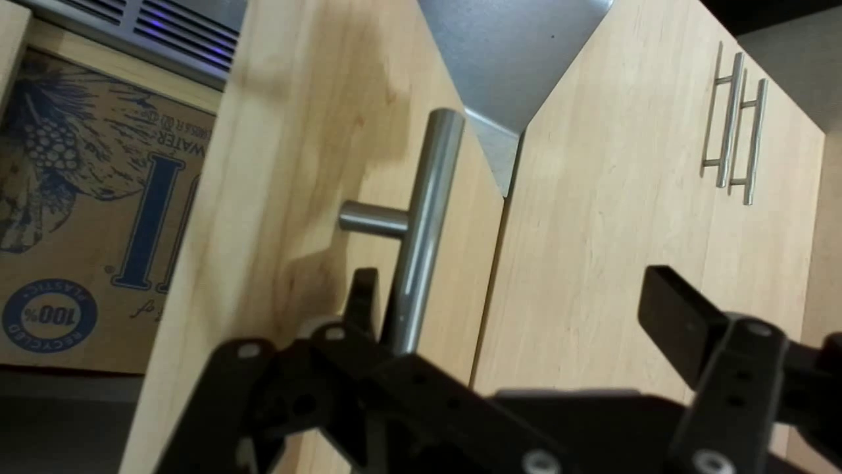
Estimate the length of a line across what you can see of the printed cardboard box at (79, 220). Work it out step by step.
Actual span ≈ 17.9 cm
Endpoints: (40, 367), (118, 78)
Apparent span = √((118 − 40)² + (367 − 78)²) = 299 px
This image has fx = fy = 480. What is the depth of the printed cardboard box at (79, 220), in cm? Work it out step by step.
Distance = focal length × actual span / apparent span = 480 × 17.9 / 299 = 28.7 cm
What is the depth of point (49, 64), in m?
0.277
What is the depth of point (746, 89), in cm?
71.1
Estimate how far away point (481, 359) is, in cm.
45.3
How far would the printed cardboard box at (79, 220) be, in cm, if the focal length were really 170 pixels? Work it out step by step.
Distance = focal length × actual span / apparent span = 170 × 17.9 / 299 = 10.2 cm
